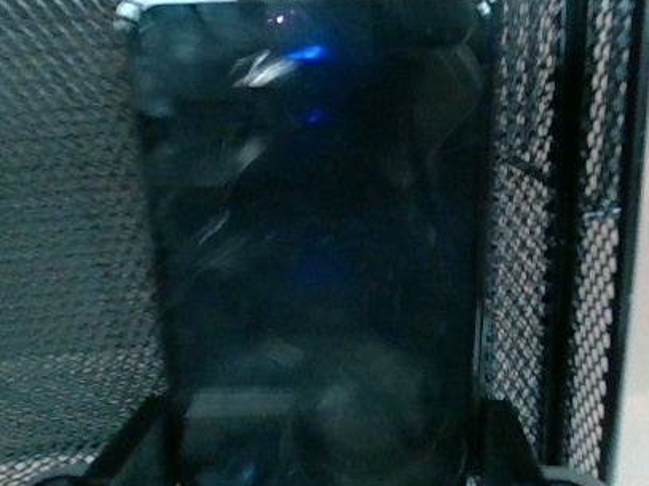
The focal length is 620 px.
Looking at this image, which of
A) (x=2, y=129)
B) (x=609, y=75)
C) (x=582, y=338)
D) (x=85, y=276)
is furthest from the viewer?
(x=85, y=276)

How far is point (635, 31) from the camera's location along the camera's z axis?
0.110m

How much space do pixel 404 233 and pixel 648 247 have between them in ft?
0.670

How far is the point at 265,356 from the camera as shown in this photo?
0.144 m

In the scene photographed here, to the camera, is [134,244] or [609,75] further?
[134,244]

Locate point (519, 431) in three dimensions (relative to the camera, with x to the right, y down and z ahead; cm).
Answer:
(4.2, 4.0, 13.3)

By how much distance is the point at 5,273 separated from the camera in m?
0.275

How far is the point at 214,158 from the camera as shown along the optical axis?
12.8 cm

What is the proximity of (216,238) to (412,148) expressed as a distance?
0.046m

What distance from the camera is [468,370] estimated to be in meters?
0.143

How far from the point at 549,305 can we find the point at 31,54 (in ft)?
0.694

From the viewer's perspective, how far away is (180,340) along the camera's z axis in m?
0.143

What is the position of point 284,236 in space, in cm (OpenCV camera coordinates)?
(-0.8, -0.2, 13.5)

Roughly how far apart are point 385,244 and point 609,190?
1.93 inches

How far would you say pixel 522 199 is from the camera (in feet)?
0.502

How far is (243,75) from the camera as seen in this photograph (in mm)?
122

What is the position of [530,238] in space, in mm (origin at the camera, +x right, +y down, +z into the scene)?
(51, -1, 150)

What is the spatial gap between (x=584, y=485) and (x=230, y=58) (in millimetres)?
104

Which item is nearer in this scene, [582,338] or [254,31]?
[254,31]

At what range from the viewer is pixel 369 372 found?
0.144 meters

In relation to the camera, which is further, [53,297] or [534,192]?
[53,297]

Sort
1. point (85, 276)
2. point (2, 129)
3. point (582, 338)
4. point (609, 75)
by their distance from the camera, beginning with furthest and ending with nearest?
point (85, 276) > point (2, 129) > point (582, 338) > point (609, 75)

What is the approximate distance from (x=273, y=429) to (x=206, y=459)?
0.68 inches
